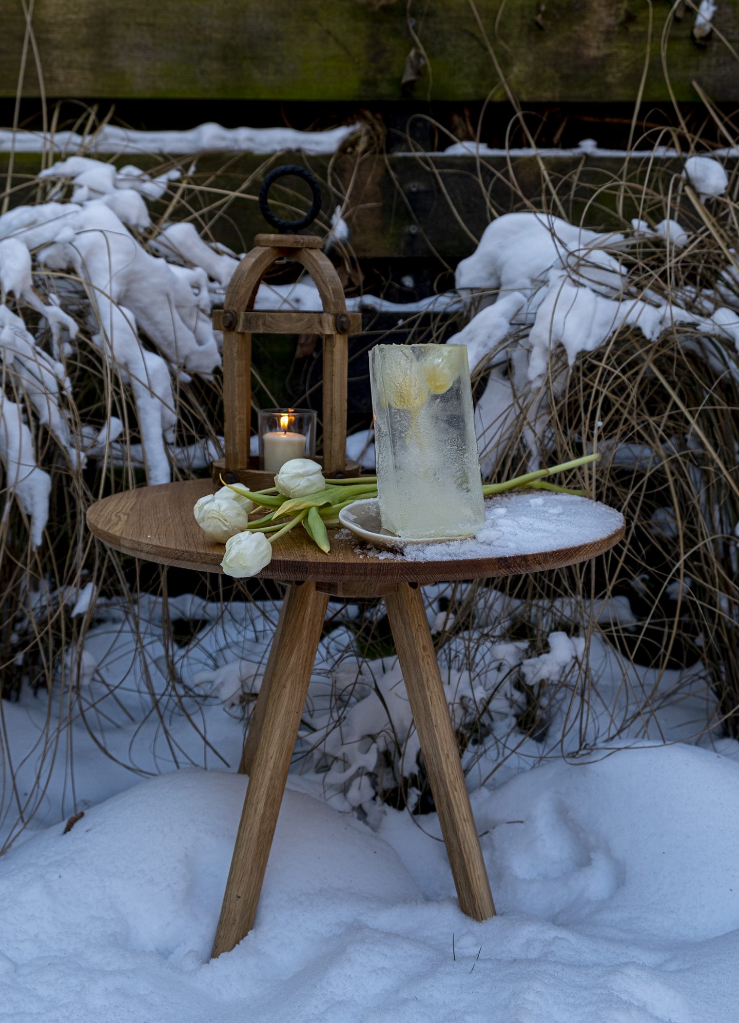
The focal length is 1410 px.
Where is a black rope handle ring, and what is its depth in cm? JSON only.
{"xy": [278, 220], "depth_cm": 140.0}
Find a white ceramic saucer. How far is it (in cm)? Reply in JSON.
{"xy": [374, 530], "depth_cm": 127.3}
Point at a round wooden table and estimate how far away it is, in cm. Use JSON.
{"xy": [296, 656], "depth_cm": 136.3}
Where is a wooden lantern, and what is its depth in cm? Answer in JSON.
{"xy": [284, 323], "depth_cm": 138.6}
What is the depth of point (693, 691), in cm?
184.7
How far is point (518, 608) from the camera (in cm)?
177.7
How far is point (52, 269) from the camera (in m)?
1.653
